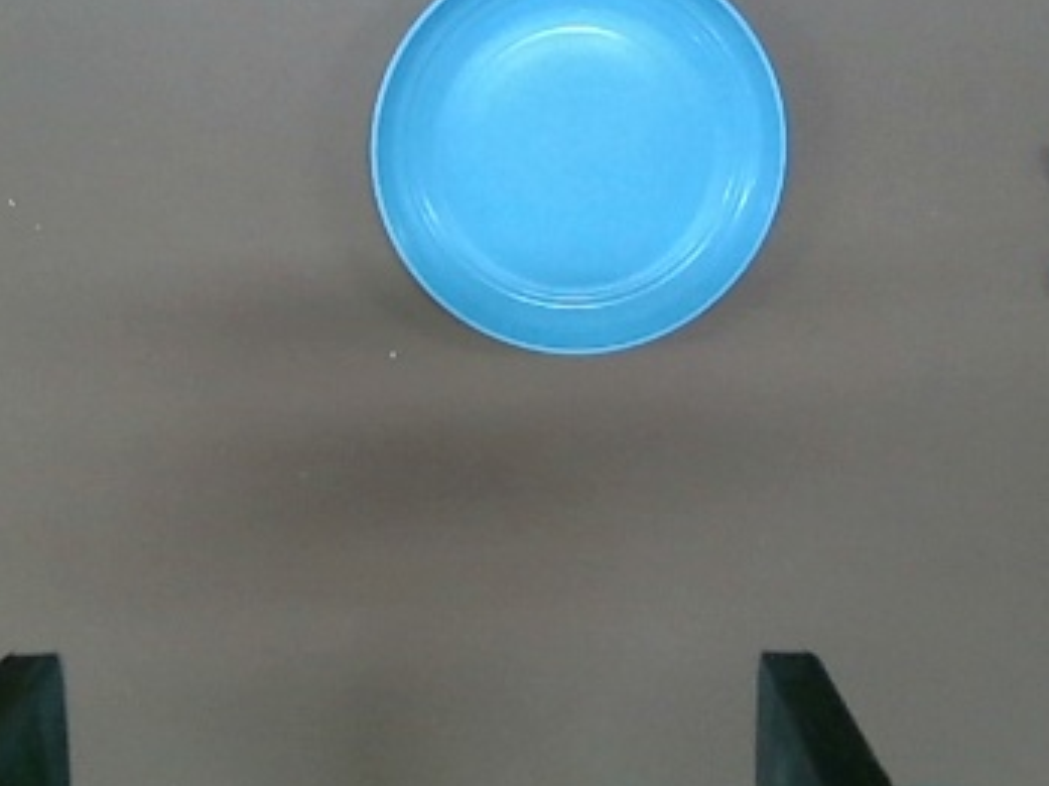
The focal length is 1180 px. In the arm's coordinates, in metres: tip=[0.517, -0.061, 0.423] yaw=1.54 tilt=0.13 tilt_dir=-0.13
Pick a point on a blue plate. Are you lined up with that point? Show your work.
Blue plate: pixel (578, 116)
Going straight down, the gripper lands at: (479, 175)
Error right in the picture: about 0.049 m
Error up in the picture: about 0.028 m
Picture right, in the arm's axes = (cos(yaw), sin(yaw)) = (cos(1.54), sin(1.54)) = (0.031, 1.000)
Picture up, in the arm's axes = (-sin(yaw), cos(yaw)) = (-1.000, 0.031)
Move = error right * picture right + error up * picture up = 0.049 * (0.031, 1.000) + 0.028 * (-1.000, 0.031) = (-0.026, 0.050) m
New position = tip + move = (0.517, -0.061) + (-0.026, 0.050) = (0.491, -0.011) m
Distance to move = sqrt((-0.026)^2 + 0.050^2) = 0.056 m
Lined up (within 0.02 m)? 0.056 >= 0.02, so no
